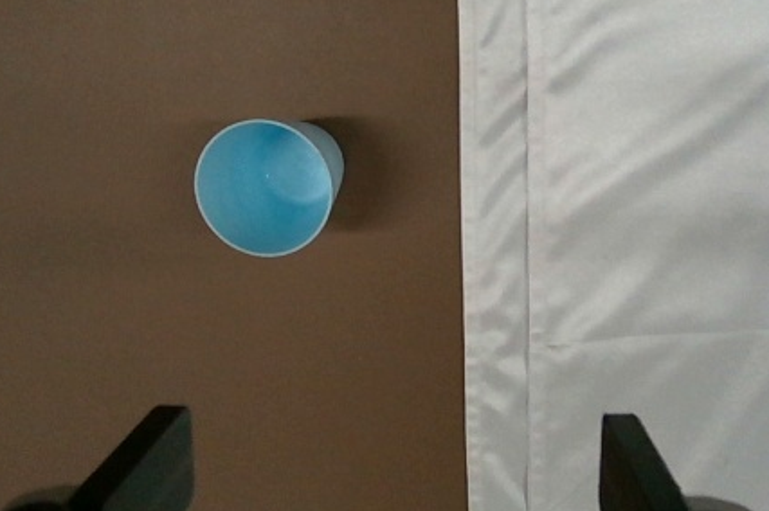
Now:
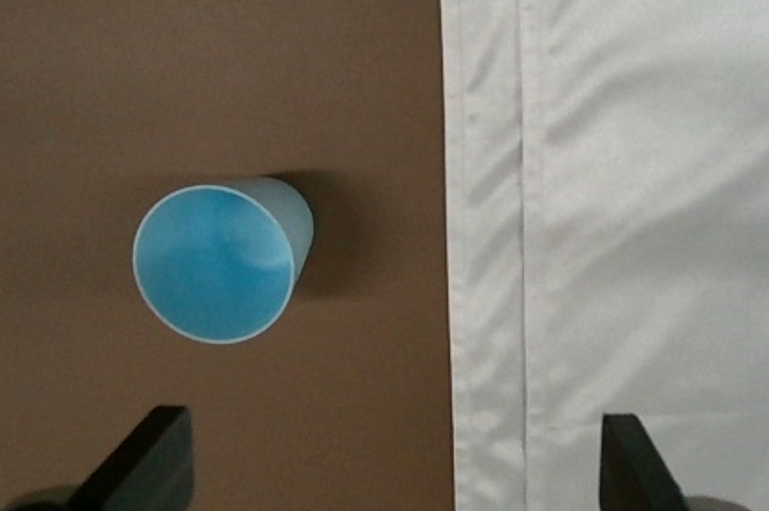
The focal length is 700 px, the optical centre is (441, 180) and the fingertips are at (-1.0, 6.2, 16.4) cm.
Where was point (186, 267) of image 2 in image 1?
[238, 191]
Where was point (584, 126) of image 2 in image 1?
[581, 78]
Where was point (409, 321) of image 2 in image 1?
[427, 248]
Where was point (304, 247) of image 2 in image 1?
[337, 181]
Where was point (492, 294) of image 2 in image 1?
[500, 226]
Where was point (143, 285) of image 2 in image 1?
[202, 205]
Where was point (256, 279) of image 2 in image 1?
[296, 207]
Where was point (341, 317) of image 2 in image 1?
[367, 243]
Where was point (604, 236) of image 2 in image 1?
[598, 175]
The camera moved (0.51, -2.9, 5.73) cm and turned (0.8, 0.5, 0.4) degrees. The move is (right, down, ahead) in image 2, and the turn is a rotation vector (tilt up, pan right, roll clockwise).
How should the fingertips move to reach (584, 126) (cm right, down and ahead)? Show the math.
Same point in image 1: (581, 78)
Lens distortion: small
With the camera's turn undone = (581, 78) rotated by (-0.8, -0.5, -0.4) degrees = (574, 87)
Shift in y = 87 - 126 = -39 px
Pixels from centre = 87 - 180 = -93 px
Depth = (focal length · move down - pixels from centre · move ahead) / shift = (700 · (-2.9) - (-93) · 5.73) / (-39) = (-2030 - (-532.89)) / (-39) = -1497.11 / (-39) = 38.4 cm
Right of the camera = (x - centre x) · depth / focal length = (584 - 441) · 38.4 / 700 = 7.8 cm
Down from the camera = (y - centre y) · depth / focal length = (126 - 180) · 38.4 / 700 = -3.0 cm
Offset = (right, down, depth) - fingertips = (7.8, -3.0, 38.4) - (-1.0, 6.2, 16.4) = (8.8, -9.2, 22.0) cm
Between the fingers? no
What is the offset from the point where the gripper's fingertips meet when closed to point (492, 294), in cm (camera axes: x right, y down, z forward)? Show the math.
Same point in image 1: (500, 226)
Lens distortion: small
With the camera's turn undone = (500, 226) rotated by (-0.8, -0.5, -0.4) degrees = (494, 235)
Shift in y = 235 - 294 = -59 px
Pixels from centre = 235 - 180 = 55 px
Depth = (focal length · move down - pixels from centre · move ahead) / shift = (700 · (-2.9) - 55 · 5.73) / (-59) = (-2030 - 315.15) / (-59) = -2345.15 / (-59) = 39.7 cm
Right of the camera = (x - centre x) · depth / focal length = (492 - 441) · 39.7 / 700 = 2.9 cm
Down from the camera = (y - centre y) · depth / focal length = (294 - 180) · 39.7 / 700 = 6.5 cm
Offset = (right, down, depth) - fingertips = (2.9, 6.5, 39.7) - (-1.0, 6.2, 16.4) = (3.9, 0.3, 23.3) cm
Between the fingers? no
